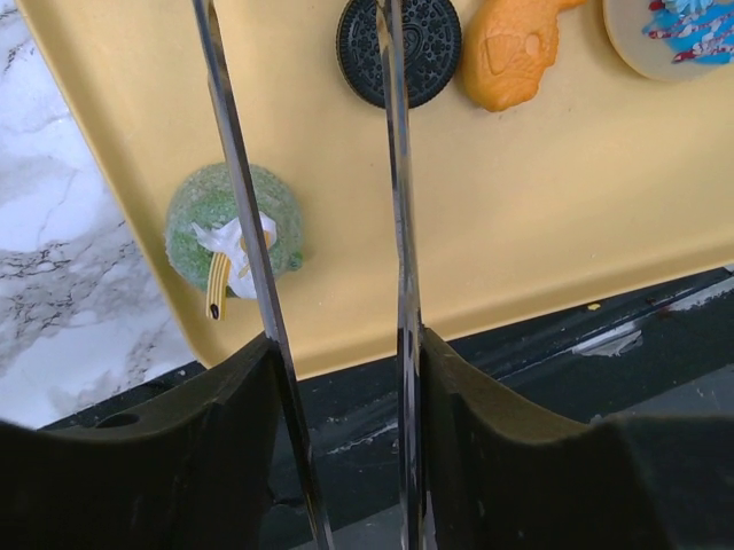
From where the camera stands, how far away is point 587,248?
0.222 m

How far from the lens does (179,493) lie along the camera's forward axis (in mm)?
65

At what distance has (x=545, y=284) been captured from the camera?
0.749 ft

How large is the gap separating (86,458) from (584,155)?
215 mm

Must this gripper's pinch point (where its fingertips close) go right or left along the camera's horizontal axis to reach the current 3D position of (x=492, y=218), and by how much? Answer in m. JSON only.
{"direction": "right", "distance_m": 0.064}

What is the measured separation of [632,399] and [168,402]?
0.903 feet

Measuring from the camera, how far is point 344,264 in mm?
212

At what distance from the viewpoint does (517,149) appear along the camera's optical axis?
0.197 meters

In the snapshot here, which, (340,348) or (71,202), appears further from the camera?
(340,348)

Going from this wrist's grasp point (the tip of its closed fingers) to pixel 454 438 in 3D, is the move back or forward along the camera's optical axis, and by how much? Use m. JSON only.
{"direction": "back", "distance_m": 0.067}

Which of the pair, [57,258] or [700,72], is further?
[57,258]

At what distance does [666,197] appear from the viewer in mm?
216

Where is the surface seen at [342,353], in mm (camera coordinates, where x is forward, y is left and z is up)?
(227, 14, -37)

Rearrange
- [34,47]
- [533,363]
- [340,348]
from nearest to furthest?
1. [34,47]
2. [340,348]
3. [533,363]

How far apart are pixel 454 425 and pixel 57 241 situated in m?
0.194

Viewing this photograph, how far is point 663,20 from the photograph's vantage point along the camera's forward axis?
0.154 metres

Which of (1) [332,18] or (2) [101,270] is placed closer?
(1) [332,18]

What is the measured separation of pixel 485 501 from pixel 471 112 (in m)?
0.164

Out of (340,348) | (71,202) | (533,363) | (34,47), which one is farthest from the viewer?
(533,363)

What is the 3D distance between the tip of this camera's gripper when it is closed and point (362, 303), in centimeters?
7.3

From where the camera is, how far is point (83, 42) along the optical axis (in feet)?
0.530

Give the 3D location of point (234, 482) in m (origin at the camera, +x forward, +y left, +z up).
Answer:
(0.091, 0.028, -0.041)

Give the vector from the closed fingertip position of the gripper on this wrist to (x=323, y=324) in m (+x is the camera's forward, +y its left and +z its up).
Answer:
(0.075, 0.017, -0.003)

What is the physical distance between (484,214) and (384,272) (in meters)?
0.054

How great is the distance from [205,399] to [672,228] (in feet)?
0.768

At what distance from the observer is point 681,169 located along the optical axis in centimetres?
21.0

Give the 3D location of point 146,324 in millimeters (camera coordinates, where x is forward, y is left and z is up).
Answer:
(216, 108, -21)
